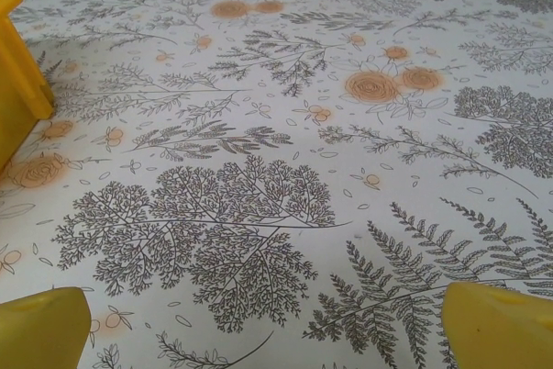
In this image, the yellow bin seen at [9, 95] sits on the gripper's left.
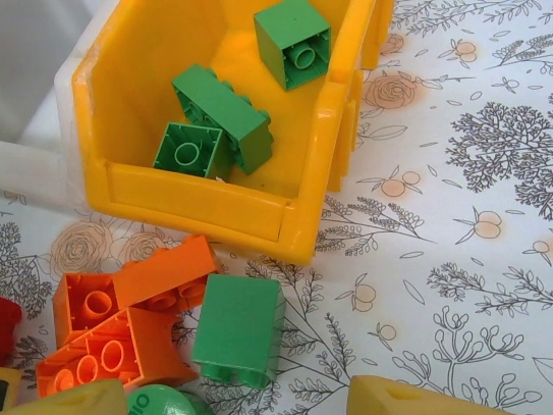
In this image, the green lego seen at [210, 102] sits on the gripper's left.
